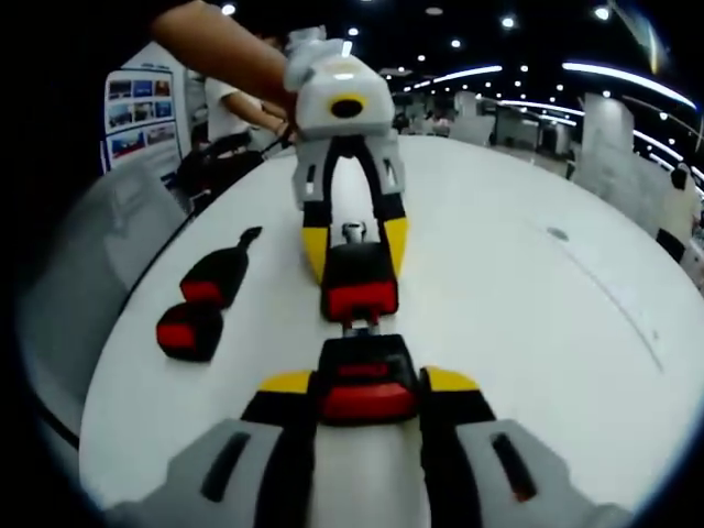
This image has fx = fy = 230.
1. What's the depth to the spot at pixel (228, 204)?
429 mm.
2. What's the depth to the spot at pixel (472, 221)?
282 mm.
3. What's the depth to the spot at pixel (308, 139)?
164 mm.
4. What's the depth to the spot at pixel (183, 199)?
1418 mm.
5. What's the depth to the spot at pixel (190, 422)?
92 mm.
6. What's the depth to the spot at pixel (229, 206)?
414 mm.
